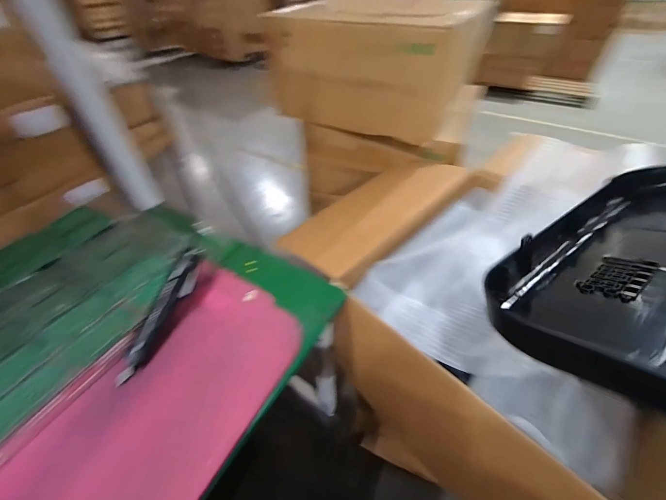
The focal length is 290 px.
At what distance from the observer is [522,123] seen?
5.499 feet

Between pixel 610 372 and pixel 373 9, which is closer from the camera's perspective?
pixel 610 372

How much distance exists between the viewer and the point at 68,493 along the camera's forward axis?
0.358 metres

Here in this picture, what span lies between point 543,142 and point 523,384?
55.6 cm

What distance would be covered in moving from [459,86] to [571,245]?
35.28 inches

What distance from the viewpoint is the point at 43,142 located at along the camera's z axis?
99.4 cm

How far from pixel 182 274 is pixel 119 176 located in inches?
16.23

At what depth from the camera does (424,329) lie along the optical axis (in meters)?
0.565

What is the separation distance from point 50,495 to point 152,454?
11.6cm

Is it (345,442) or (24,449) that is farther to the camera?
(345,442)

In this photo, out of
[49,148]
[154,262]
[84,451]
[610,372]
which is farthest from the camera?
[49,148]

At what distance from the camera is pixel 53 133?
101.7 cm

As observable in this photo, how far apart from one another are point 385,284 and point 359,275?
0.061m

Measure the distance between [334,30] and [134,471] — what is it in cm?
101.8

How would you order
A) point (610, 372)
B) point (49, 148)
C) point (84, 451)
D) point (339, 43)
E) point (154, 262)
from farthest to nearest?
point (49, 148)
point (339, 43)
point (154, 262)
point (84, 451)
point (610, 372)

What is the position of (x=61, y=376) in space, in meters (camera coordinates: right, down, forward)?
(-0.400, 0.187, 0.437)

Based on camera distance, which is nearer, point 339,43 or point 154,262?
point 154,262

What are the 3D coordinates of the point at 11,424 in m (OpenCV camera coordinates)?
(-0.427, 0.232, 0.394)

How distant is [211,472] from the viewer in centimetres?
36.4

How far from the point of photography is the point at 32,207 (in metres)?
1.034

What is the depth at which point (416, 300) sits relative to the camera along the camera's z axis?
60.7 centimetres

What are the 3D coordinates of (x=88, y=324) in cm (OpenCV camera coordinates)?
(-41.3, 12.6, 50.0)

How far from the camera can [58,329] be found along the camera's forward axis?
1.622 ft
